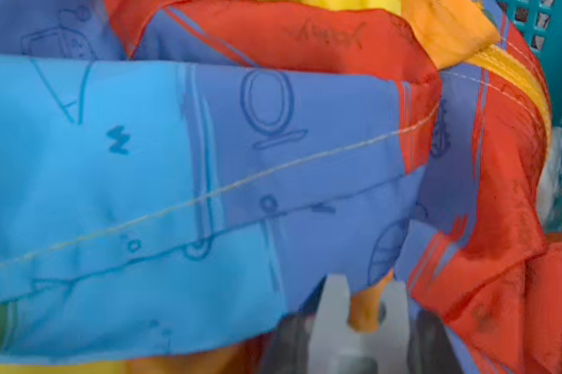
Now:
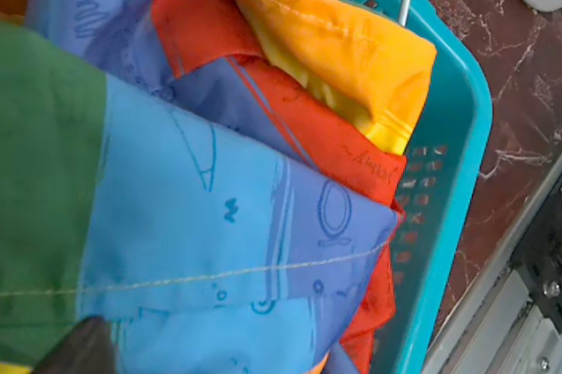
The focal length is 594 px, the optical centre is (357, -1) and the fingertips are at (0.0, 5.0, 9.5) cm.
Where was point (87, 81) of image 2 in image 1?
out of view
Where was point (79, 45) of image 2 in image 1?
out of view
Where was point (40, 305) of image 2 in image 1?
out of view
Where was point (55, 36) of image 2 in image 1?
out of view
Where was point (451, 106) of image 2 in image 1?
out of view
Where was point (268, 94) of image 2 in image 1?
[199, 18]
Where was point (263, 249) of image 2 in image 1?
[186, 179]
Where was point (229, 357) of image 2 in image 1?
[149, 318]
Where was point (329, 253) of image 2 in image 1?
[275, 156]
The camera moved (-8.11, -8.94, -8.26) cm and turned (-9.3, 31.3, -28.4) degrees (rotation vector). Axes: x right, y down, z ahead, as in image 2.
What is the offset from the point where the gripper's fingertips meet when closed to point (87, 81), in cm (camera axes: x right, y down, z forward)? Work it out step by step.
In image 1: out of view, so can't triangulate
Depth ≈ 15.2 cm
Right of the camera = (x - centre x) × depth / focal length = (87 - 357) × 15.2 / 594 = -6.9 cm
Down from the camera = (y - centre y) × depth / focal length = (81 - (-1)) × 15.2 / 594 = 2.1 cm
From the fingertips = (right, down, depth) - fingertips = (-6.9, 2.1, 15.2) - (0.0, 5.0, 9.5) = (-6.9, -2.9, 5.7) cm
Is that point where the fingertips would close? no
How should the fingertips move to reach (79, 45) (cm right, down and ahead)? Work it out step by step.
In image 1: out of view, so can't triangulate
Depth ≈ 15.8 cm
Right of the camera = (x - centre x) × depth / focal length = (79 - 357) × 15.8 / 594 = -7.4 cm
Down from the camera = (y - centre y) × depth / focal length = (45 - (-1)) × 15.8 / 594 = 1.2 cm
From the fingertips = (right, down, depth) - fingertips = (-7.4, 1.2, 15.8) - (0.0, 5.0, 9.5) = (-7.4, -3.8, 6.3) cm
Is that point where the fingertips would close? no
